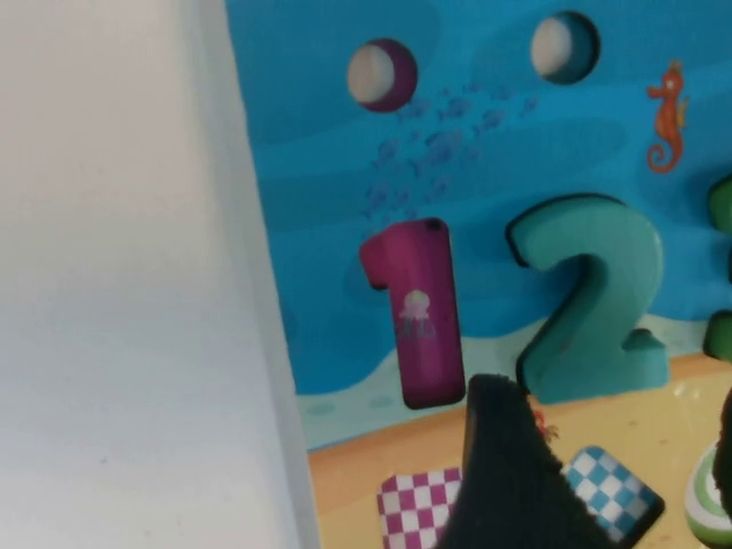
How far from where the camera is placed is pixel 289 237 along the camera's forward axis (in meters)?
0.130

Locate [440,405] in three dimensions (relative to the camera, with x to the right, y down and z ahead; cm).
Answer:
(1.5, 2.5, 14.1)

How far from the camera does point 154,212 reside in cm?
13.5

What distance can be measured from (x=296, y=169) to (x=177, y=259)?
3.1cm

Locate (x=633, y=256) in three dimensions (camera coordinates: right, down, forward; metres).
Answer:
(0.049, -0.005, 0.130)

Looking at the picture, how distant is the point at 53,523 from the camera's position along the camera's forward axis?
150 mm

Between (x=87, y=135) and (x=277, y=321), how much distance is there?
0.050 meters

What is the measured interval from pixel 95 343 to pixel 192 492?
38mm

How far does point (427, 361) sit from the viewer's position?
5.47 inches

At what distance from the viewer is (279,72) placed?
0.404 feet

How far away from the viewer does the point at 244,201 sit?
13.6 cm

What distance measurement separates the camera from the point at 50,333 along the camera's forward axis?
140 millimetres

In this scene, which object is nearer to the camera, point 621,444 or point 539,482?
point 539,482

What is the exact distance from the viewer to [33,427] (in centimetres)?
14.5

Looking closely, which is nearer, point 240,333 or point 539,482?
point 539,482

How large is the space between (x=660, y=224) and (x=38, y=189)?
11.9 cm

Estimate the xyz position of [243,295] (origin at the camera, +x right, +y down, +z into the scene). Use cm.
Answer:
(-2.5, 0.3, 14.0)

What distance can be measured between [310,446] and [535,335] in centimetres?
5.1

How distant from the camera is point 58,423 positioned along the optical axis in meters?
0.145

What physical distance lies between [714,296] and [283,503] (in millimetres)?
99

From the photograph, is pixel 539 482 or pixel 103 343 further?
pixel 103 343
